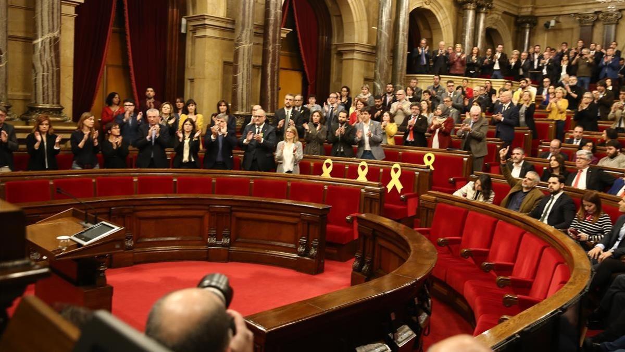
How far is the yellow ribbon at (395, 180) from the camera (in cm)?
694.5
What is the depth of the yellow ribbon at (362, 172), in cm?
693.8
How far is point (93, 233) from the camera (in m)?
3.783
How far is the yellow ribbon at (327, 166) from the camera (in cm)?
730.5
